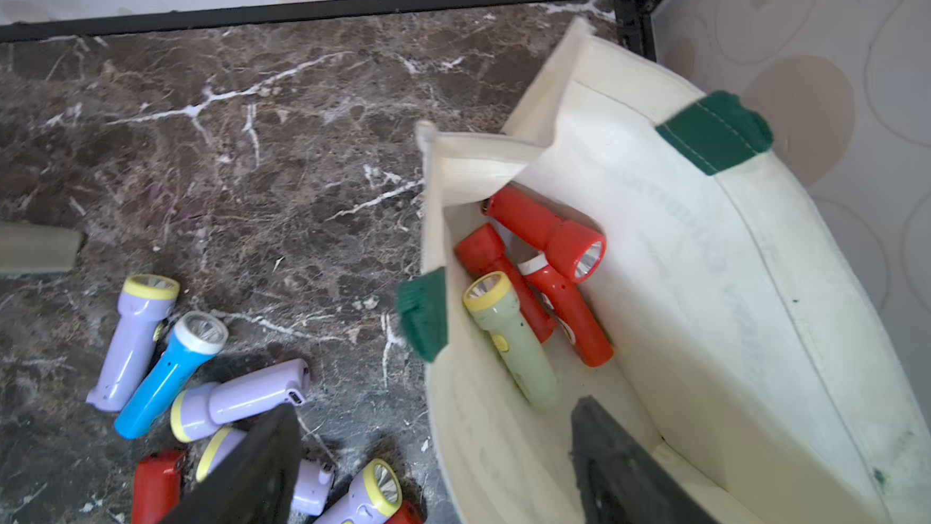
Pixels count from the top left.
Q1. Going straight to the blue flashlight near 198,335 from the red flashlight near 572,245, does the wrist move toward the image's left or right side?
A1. left

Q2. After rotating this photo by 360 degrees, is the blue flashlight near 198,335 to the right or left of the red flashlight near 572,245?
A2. left

